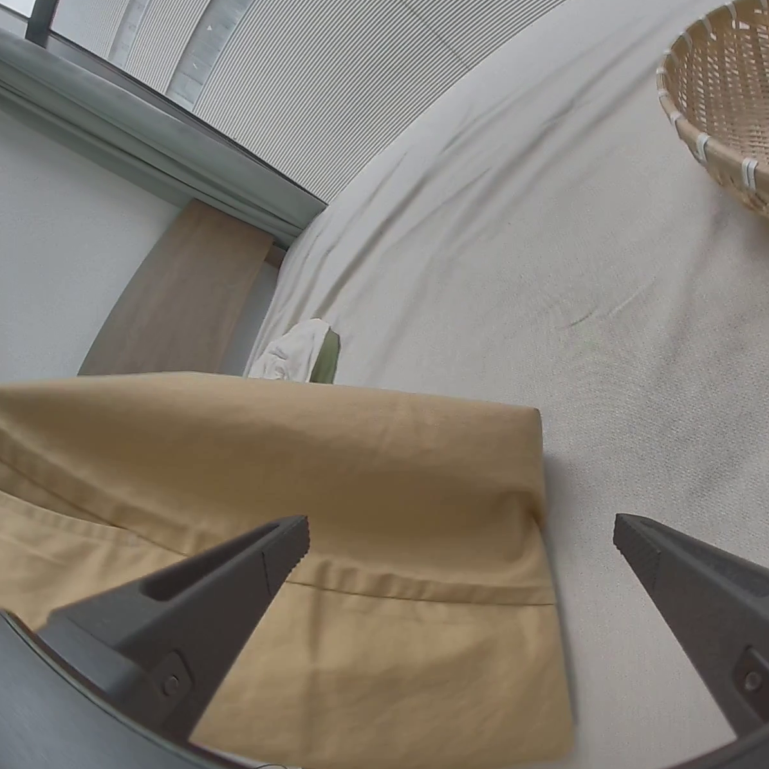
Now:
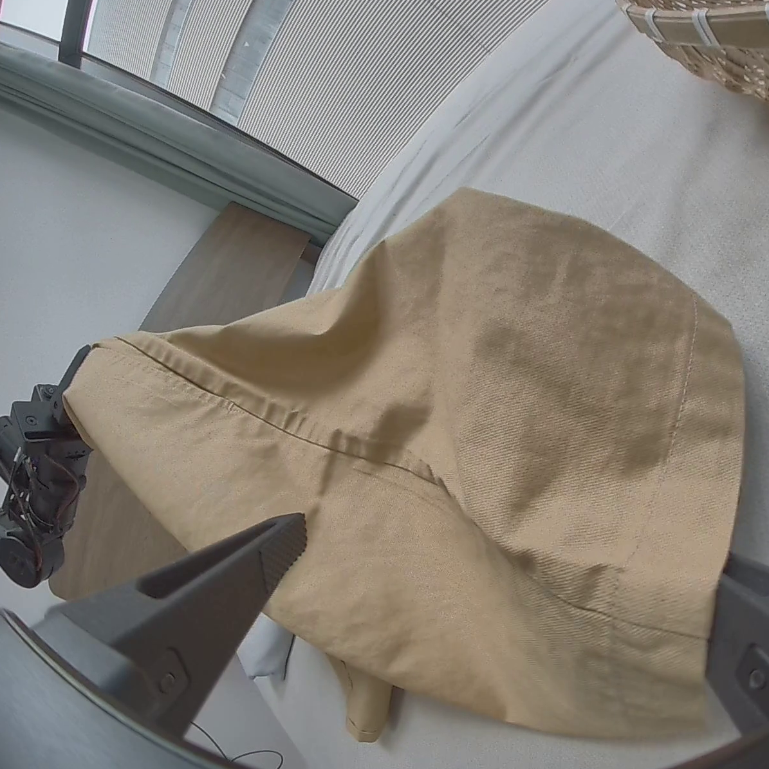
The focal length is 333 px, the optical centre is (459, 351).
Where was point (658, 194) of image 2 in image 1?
[671, 276]
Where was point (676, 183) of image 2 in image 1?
[686, 269]
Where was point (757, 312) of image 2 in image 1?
[745, 390]
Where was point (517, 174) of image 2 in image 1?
[527, 221]
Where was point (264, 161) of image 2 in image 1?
[231, 159]
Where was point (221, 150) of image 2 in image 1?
[187, 145]
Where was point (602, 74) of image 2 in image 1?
[610, 132]
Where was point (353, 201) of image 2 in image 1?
[320, 204]
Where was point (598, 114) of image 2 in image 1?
[609, 177]
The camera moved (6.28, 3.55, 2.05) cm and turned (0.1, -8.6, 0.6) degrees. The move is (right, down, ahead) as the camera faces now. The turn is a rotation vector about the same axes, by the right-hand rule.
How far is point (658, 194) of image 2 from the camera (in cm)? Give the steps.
Same point in image 1: (671, 276)
Lens distortion: too large to triangulate
Estimated depth ≈ 16.0 cm
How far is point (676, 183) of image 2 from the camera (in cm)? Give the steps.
Same point in image 1: (686, 269)
Lens distortion: too large to triangulate
Estimated depth ≈ 15.2 cm
